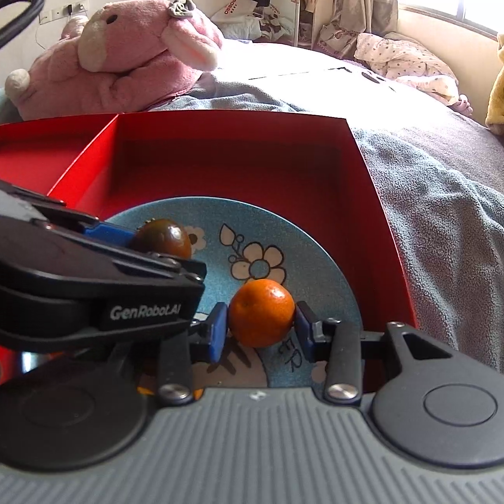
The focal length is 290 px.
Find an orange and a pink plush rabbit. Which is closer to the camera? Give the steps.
Orange: pixel (262, 308), depth ≈ 13.0 cm
Pink plush rabbit: pixel (139, 53), depth ≈ 34.8 cm
Depths: 13.0 < 34.8
Answer: orange
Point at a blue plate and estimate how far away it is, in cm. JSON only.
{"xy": [242, 242], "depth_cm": 20.8}
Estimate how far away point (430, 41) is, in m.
1.275
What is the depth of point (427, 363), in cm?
6.1
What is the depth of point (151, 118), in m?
0.254
